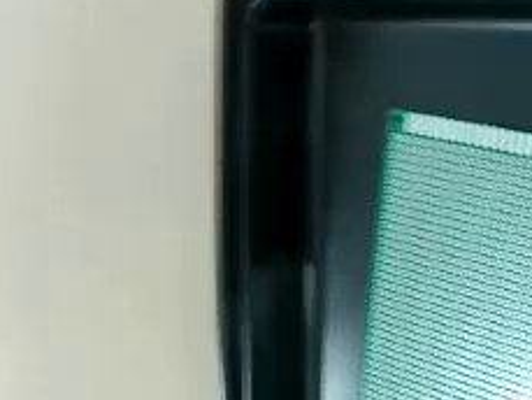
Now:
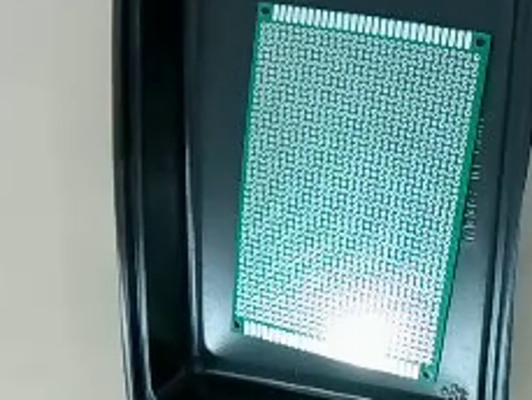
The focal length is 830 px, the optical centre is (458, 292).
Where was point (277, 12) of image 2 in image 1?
[412, 122]
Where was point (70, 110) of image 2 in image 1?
[191, 213]
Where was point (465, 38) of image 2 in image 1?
out of view
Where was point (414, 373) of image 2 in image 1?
out of view
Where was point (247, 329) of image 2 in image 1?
out of view
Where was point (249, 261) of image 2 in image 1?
out of view
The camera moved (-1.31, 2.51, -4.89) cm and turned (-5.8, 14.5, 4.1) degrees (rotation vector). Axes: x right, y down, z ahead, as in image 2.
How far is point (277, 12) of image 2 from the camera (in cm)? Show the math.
In image 1: (412, 122)
Lens distortion: too large to triangulate
Depth ≈ 26.1 cm
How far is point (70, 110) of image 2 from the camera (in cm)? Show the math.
In image 1: (191, 213)
Lens distortion: too large to triangulate
Depth ≈ 29.2 cm
